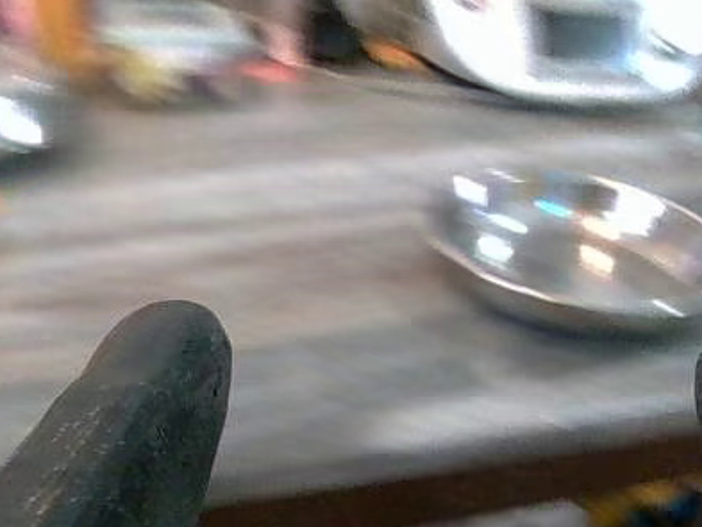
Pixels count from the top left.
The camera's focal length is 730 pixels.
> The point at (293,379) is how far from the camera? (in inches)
11.6 in
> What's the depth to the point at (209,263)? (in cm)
38.0 cm
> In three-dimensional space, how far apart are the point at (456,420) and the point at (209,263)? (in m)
0.164 m
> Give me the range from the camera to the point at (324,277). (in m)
0.369 m
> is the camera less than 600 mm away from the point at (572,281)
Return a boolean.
true
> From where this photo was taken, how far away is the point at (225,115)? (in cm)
60.2 cm
